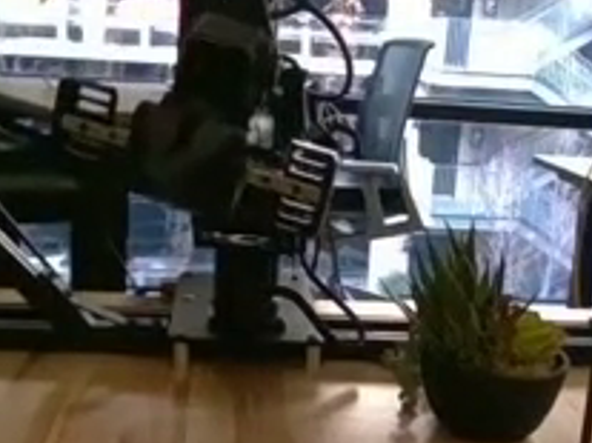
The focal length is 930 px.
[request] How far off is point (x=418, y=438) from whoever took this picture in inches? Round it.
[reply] 25
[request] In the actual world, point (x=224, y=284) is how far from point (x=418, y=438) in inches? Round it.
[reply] 9
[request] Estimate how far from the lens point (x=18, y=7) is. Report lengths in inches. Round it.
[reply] 136
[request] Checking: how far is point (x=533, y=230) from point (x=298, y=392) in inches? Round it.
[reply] 125
